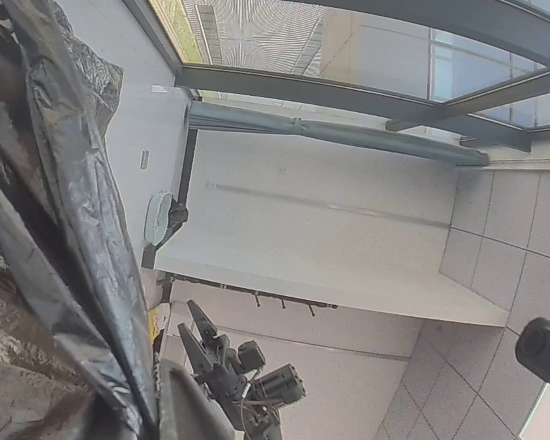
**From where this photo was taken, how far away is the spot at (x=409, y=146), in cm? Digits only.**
298.3

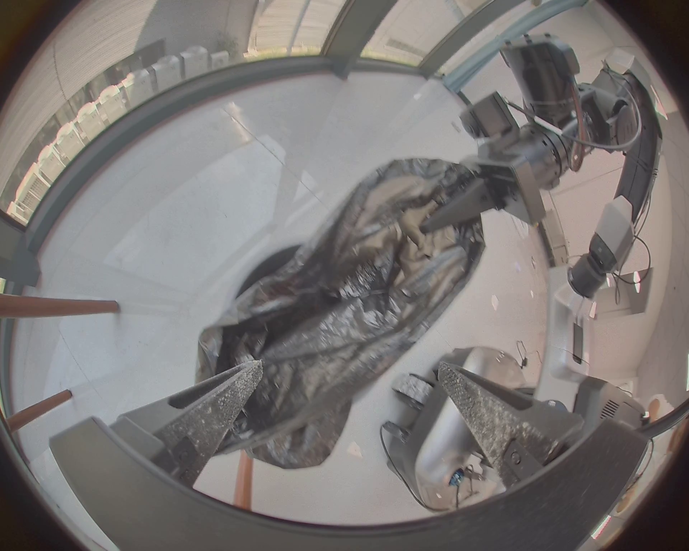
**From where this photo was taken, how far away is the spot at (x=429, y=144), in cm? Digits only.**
86.7

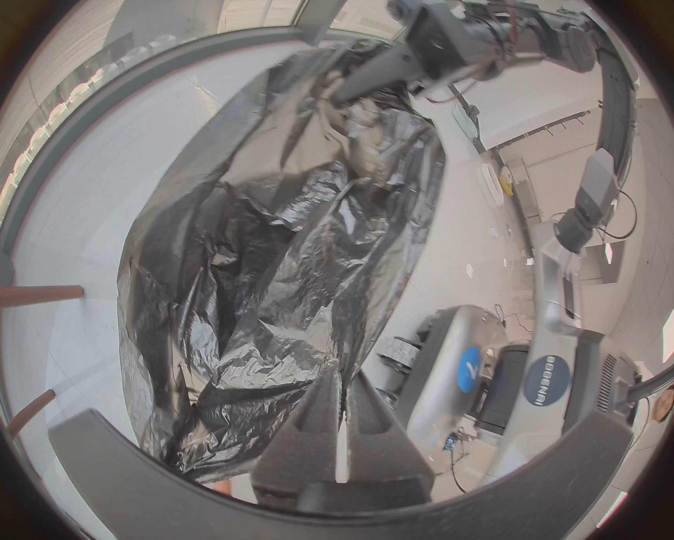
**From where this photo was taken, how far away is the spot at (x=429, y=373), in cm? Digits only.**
31.0

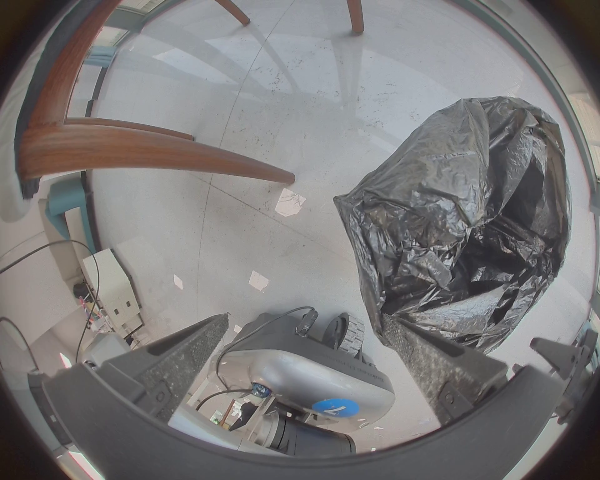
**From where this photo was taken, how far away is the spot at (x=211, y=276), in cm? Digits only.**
59.1

